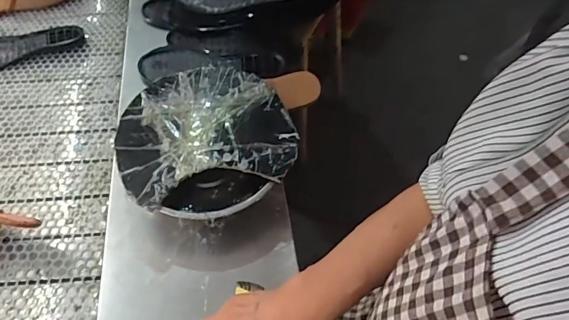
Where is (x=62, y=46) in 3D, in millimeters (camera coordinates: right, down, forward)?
(-440, -225, 771)

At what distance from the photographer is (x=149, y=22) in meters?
0.82

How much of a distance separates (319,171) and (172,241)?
1.60 m

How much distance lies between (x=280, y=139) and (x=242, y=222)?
12.4 centimetres

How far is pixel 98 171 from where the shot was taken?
617 mm

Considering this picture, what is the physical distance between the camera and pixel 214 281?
504mm

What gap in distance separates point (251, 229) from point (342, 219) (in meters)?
1.03

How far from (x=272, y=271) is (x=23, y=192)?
1.314 ft

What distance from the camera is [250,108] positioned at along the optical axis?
1.905 ft

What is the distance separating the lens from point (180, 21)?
795mm

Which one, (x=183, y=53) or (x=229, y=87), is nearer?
(x=229, y=87)

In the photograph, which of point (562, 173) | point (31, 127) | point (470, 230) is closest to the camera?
point (562, 173)

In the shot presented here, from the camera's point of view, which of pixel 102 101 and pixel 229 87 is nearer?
pixel 229 87

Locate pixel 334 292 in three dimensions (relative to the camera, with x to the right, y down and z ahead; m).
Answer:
(0.044, 0.125, 0.399)

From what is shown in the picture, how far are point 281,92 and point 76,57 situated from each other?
1.384 feet

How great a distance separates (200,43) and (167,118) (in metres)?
0.27

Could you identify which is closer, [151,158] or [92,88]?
[151,158]

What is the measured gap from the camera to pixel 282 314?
38.7 cm

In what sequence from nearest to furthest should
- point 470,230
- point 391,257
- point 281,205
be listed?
point 470,230 → point 391,257 → point 281,205

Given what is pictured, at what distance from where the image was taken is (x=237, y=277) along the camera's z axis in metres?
0.51

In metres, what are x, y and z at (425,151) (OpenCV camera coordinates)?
(0.713, -0.041, 2.342)

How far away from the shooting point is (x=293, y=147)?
1.805ft

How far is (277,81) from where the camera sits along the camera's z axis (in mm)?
669
